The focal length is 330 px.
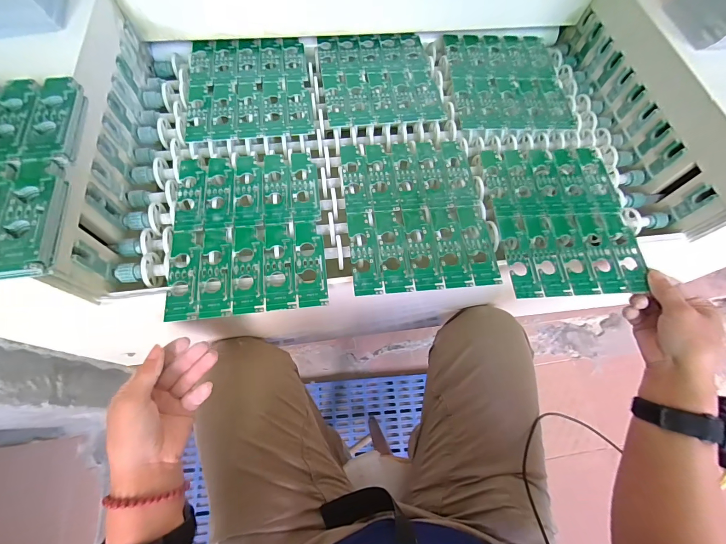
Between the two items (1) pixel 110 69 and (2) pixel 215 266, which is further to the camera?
(1) pixel 110 69

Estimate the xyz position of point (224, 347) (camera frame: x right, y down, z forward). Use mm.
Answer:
(-215, 118, 515)

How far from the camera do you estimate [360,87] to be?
1.621ft

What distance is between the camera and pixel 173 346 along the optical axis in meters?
0.356

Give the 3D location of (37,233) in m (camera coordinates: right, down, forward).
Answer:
(-0.252, -0.030, 0.256)

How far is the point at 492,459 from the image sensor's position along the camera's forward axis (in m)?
0.429

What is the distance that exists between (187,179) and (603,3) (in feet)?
2.232

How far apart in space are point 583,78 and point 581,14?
106mm

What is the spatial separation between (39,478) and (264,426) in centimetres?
154.2

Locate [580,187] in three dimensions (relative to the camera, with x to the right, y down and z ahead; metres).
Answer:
(0.292, -0.114, 0.446)

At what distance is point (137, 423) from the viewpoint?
0.300m

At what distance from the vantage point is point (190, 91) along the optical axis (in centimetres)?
46.9

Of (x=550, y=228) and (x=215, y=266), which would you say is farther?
(x=550, y=228)

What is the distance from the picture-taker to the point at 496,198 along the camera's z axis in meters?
0.420

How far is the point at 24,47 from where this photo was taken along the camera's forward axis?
0.362 meters

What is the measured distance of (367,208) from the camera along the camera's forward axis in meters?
0.404

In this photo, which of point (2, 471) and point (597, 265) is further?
point (2, 471)

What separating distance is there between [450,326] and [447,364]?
6.8cm

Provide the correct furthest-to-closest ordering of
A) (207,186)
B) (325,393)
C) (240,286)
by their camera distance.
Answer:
(325,393)
(207,186)
(240,286)

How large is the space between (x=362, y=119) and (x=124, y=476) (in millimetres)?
480

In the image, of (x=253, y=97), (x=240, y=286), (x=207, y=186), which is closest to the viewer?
(x=240, y=286)

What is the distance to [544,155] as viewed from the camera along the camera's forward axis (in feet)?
1.498

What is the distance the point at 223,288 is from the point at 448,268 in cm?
25.0
